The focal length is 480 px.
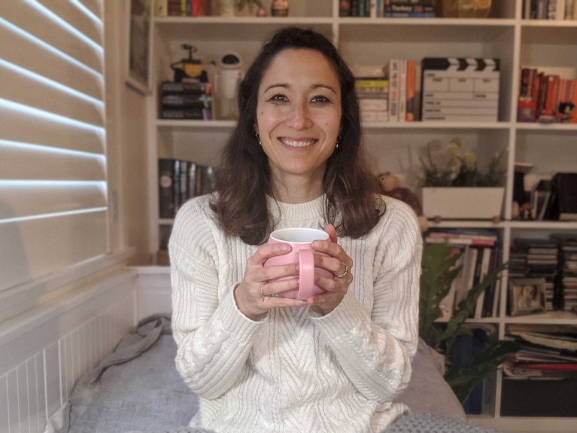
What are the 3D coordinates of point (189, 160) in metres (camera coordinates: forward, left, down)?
(2.53, 0.52, -0.30)

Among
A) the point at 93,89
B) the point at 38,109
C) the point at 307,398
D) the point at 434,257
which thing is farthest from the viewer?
the point at 434,257

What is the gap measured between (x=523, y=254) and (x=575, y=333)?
0.50m

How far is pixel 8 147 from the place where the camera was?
102 cm

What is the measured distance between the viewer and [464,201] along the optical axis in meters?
2.20

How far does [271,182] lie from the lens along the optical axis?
3.78ft

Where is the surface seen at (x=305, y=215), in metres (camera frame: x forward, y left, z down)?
(1.11, -0.04, 0.00)

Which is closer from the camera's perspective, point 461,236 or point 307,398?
point 307,398

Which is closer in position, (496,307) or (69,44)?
(69,44)

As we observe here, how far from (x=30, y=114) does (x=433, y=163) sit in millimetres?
1874

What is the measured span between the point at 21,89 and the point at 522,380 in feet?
8.12

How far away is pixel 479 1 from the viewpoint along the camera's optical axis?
2131mm

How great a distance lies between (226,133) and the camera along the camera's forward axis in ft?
8.22

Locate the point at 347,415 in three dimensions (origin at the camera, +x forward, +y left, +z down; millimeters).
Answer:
(988, -121, 405)

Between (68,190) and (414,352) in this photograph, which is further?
(68,190)

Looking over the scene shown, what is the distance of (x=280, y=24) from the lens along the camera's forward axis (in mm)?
2184

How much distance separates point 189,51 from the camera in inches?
88.8

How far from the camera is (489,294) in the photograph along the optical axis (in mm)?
2307

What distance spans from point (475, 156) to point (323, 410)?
1812 millimetres

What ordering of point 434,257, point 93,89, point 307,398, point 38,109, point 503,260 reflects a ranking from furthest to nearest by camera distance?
point 503,260 → point 434,257 → point 93,89 → point 38,109 → point 307,398

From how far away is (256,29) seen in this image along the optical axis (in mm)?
2267

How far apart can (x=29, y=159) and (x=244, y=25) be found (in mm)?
1388

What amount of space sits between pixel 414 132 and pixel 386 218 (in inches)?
59.8
